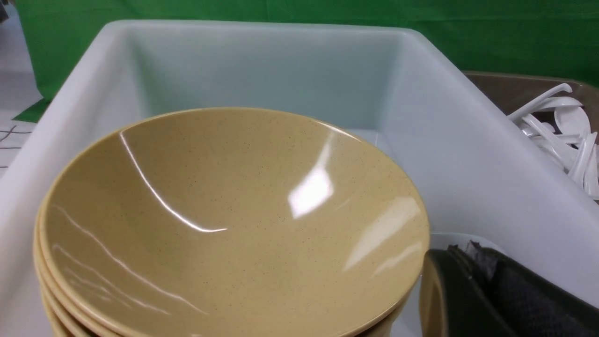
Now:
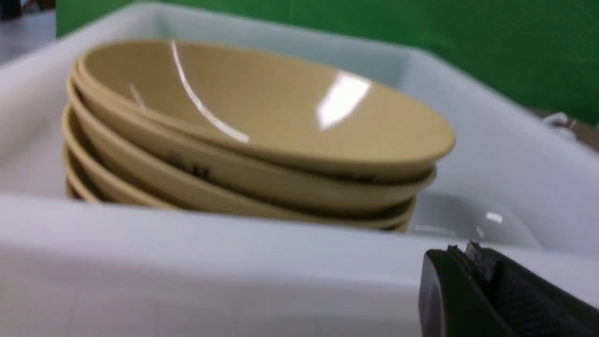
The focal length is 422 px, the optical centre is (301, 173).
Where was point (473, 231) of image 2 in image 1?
hidden
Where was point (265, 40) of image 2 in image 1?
[244, 44]
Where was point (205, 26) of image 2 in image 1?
[179, 39]
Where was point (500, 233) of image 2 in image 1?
hidden
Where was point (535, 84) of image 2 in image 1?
[537, 48]
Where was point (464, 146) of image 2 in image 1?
[457, 154]
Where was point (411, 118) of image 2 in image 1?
[390, 178]
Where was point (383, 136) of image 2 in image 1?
[363, 195]
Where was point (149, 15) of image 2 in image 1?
[119, 42]
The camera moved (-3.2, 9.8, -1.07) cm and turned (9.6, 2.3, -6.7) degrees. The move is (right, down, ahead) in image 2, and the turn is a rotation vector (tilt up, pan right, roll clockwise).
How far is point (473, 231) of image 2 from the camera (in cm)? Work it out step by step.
Match in image 1: hidden, so can't triangulate
Depth ≈ 35.7 cm
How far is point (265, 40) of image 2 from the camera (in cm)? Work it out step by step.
Match in image 1: (244, 44)
Lens distortion: small
With the camera's turn undone = (244, 44) rotated by (-9.6, -2.3, 6.7) degrees = (240, 111)
Disparity in y = 111 − 40 = 71 px
Pixels from centre = 111 − 173 = -62 px
Depth = (focal length × move down − pixels from centre × move ahead) ÷ disparity = (422 × 9.8 − (-62) × (-1.07)) ÷ 71 = (4135.6 − 66.34) ÷ 71 = 4069.26 ÷ 71 = 57.3 cm
